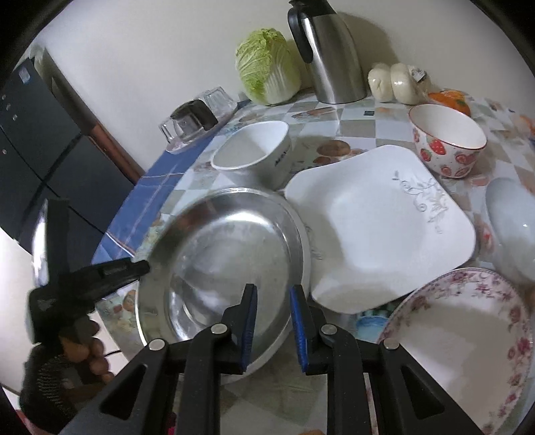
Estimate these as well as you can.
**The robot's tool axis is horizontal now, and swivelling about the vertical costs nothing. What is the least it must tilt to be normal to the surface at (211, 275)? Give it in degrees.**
87

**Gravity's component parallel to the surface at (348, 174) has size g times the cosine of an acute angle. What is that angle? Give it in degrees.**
54

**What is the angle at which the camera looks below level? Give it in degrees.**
46

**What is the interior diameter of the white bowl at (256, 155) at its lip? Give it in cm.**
10.9

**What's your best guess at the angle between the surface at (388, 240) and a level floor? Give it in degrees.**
1

